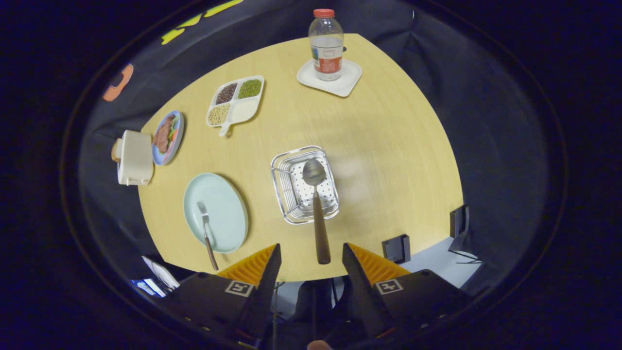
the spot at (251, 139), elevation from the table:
0.0 centimeters.
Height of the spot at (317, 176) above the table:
2.3 centimeters.
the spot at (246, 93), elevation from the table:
1.6 centimeters.
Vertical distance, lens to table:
28.4 centimeters.
